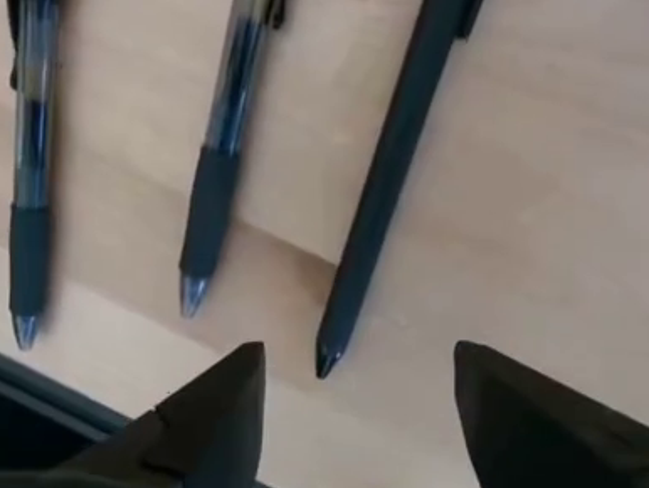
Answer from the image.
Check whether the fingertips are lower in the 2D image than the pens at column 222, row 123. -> yes
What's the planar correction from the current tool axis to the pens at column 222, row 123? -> 3.4 cm left / 4.0 cm up
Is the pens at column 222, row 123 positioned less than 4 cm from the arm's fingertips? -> no
